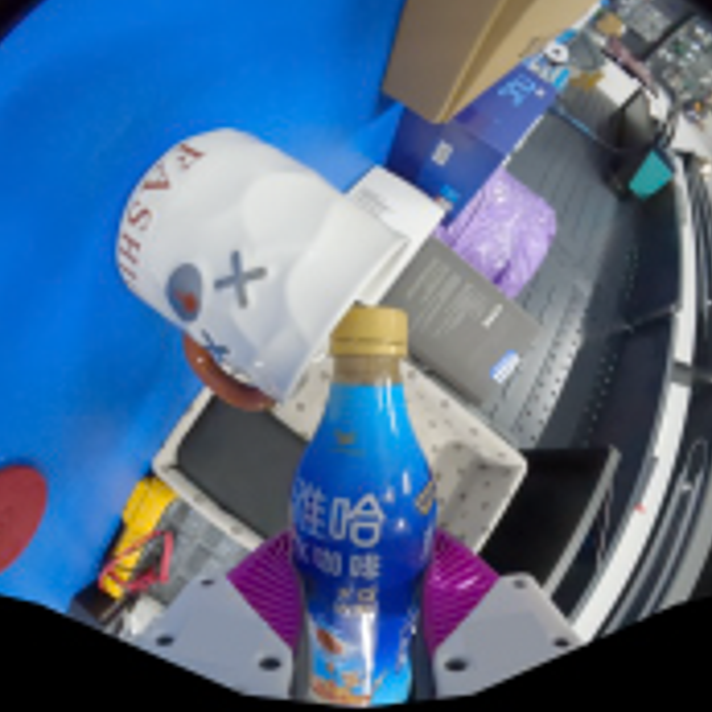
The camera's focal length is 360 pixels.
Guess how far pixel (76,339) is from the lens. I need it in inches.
It's 4.6 in away.
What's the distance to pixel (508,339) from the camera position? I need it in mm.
Pixel (508,339) sits about 433 mm away.
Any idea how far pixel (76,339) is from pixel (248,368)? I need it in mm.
84 mm or so.
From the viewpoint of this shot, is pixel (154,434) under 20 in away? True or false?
true
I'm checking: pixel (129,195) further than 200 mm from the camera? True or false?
false
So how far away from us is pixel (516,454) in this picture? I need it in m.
It's 0.374 m away.
